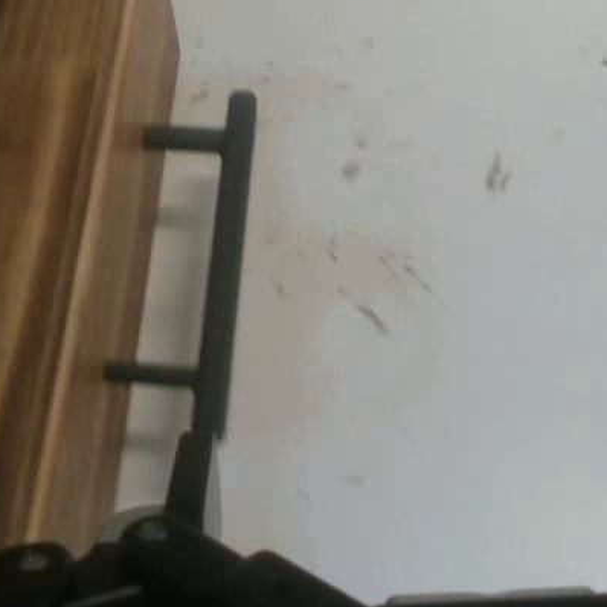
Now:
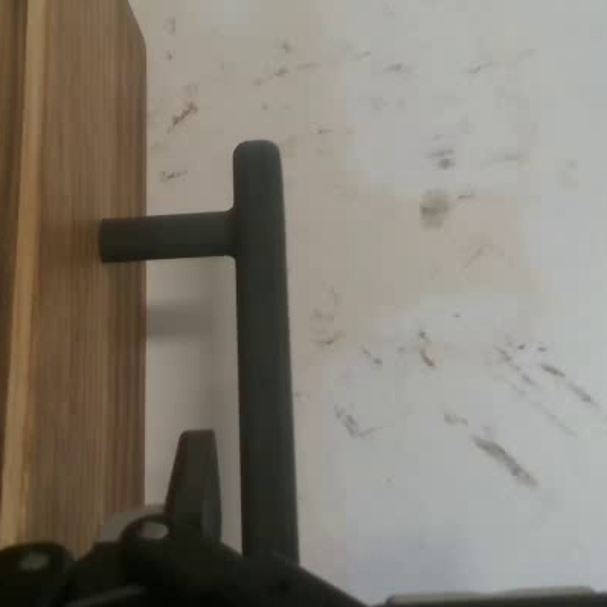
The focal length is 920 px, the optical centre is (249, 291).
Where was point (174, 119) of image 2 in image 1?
[193, 100]
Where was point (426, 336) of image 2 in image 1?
[334, 243]
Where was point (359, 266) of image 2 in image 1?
[298, 198]
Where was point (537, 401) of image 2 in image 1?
[398, 287]
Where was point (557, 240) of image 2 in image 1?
[425, 197]
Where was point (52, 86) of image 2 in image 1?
[136, 29]
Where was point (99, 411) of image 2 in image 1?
[129, 227]
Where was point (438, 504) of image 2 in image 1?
[327, 339]
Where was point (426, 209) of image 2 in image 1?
[346, 170]
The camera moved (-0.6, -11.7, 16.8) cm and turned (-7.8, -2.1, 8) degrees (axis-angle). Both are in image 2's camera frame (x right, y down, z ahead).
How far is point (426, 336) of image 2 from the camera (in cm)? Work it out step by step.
Match in image 1: (334, 243)
Lens distortion: small
Corrected for the turn = (334, 243) rotated by (7.8, 2.1, -8) degrees = (353, 102)
Disparity in y = 102 - 336 = -234 px
Pixels from centre = 102 - 291 = -189 px
Depth = (focal length * move down - pixels from centre * move ahead) / disparity = (920 * (-11.7) - (-189) * 16.8) / (-234) = (-10764 - (-3175.2)) / (-234) = -7588.8 / (-234) = 32.4 cm
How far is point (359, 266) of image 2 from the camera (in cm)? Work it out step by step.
Match in image 1: (298, 198)
Lens distortion: small
Corrected for the turn = (298, 198) rotated by (7.8, 2.1, -8) degrees = (311, 60)
Disparity in y = 60 - 266 = -206 px
Pixels from centre = 60 - 291 = -231 px
Depth = (focal length * move down - pixels from centre * move ahead) / disparity = (920 * (-11.7) - (-231) * 16.8) / (-206) = (-10764 - (-3880.8)) / (-206) = -6883.2 / (-206) = 33.4 cm
